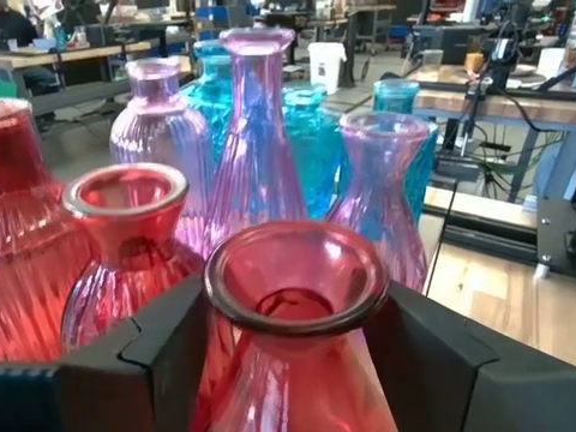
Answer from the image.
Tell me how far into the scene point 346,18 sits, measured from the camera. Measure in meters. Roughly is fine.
Roughly 5.2 m.

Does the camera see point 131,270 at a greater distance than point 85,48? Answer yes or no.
no

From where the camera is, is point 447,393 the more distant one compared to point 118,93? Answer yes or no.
no

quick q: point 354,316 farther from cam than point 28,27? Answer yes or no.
no

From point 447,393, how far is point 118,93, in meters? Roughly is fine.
Straight line: 3.8 m.

